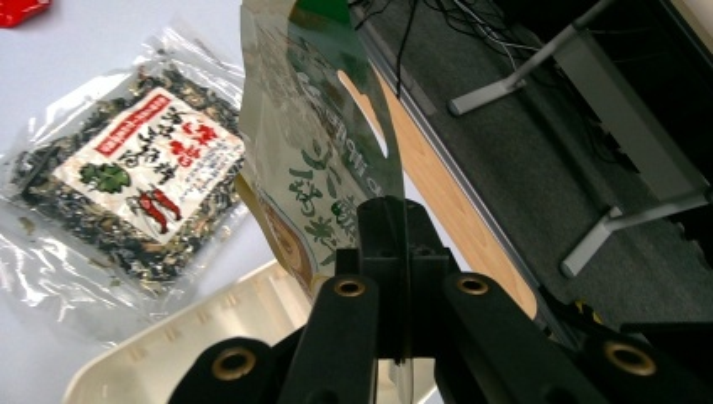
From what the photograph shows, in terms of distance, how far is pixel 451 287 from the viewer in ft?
0.231

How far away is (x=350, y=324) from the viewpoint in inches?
2.37

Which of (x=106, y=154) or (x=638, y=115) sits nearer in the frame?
(x=106, y=154)

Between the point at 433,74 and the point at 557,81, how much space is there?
782 mm

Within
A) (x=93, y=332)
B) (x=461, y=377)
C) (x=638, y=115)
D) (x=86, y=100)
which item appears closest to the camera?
(x=461, y=377)

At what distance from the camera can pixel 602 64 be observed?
1.374 meters

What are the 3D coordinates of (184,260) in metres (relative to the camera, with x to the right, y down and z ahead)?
(-0.143, 0.048, 0.302)

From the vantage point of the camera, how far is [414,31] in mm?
1569

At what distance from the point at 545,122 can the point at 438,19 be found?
0.689 m

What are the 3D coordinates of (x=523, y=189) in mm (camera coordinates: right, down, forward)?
(688, -52, 1495)

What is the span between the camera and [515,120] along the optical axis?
5.306 ft

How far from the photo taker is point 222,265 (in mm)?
320

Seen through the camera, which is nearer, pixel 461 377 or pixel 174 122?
pixel 461 377

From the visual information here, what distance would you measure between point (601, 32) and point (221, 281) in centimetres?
179.5

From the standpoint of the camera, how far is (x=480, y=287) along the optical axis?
7.1 cm

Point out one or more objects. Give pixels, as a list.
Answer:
- green pouch (315, 127)
- cream tray (209, 337)
- clear seaweed bag (126, 177)

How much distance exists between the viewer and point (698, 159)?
4.615 ft

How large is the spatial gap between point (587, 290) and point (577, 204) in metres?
0.374
